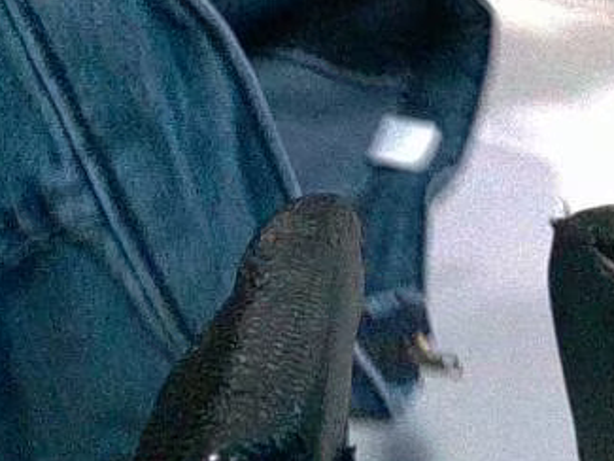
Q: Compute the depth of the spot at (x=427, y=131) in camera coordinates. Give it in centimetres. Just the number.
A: 26.1
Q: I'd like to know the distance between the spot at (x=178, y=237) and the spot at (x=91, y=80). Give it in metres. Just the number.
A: 0.033
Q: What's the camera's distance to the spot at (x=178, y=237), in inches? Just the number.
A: 5.8
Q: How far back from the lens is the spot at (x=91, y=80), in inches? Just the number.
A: 5.2
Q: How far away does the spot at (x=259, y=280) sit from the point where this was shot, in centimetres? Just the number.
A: 7.4
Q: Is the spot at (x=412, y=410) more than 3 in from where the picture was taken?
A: Yes.
